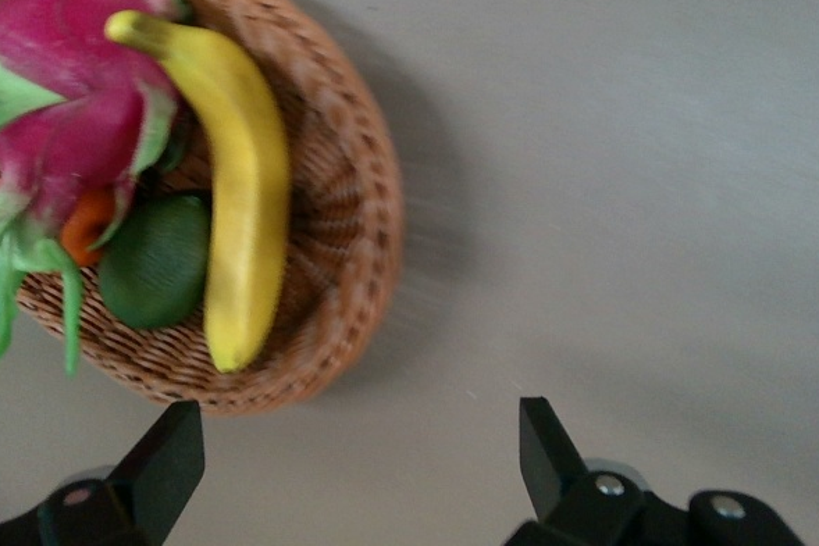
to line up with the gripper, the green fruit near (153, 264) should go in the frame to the right.
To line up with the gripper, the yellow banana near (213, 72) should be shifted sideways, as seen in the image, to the right.
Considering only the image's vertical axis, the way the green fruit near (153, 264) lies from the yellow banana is down.
